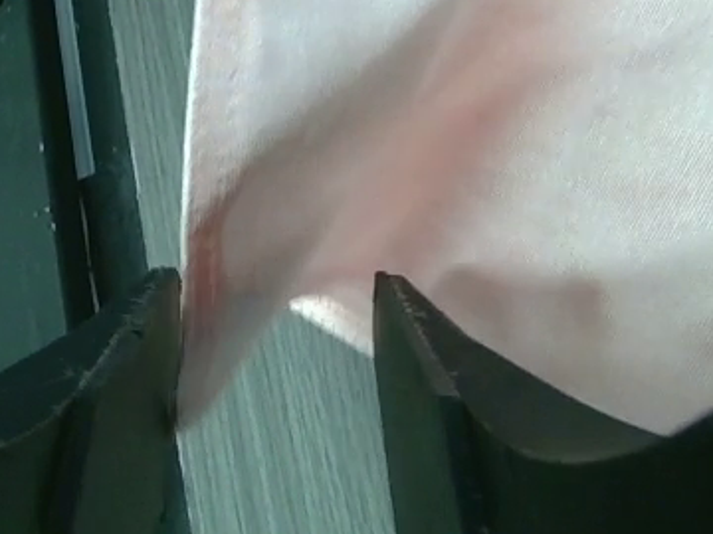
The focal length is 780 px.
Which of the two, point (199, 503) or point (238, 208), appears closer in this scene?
point (238, 208)

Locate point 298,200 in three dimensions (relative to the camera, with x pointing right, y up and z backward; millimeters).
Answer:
(-11, 13, -149)

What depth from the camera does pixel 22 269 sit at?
0.260 metres

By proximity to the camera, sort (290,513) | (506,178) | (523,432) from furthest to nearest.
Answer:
1. (290,513)
2. (506,178)
3. (523,432)

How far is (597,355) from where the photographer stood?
153 millimetres

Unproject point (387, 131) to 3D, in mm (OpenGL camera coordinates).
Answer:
(6, 28, -157)

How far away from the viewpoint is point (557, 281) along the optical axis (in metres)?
0.156

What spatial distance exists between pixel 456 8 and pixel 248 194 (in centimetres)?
5.6

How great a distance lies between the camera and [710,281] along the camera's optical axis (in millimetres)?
144

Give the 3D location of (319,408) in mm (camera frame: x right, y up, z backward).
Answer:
(-9, -34, -194)

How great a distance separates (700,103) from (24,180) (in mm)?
213

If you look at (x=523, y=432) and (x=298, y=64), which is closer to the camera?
(x=523, y=432)

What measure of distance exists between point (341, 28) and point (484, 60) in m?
0.034

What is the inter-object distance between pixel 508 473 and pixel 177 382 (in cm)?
9.1

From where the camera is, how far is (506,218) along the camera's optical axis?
0.160 m

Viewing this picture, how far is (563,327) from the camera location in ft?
0.513

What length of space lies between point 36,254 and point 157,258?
0.059 meters

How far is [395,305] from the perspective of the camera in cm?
13.3

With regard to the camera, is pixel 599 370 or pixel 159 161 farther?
pixel 159 161

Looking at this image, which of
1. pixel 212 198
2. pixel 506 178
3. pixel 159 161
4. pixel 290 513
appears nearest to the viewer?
pixel 212 198

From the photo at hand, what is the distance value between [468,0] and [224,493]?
14.0cm

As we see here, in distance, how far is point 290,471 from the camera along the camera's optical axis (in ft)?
0.651

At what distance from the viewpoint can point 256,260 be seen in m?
0.147
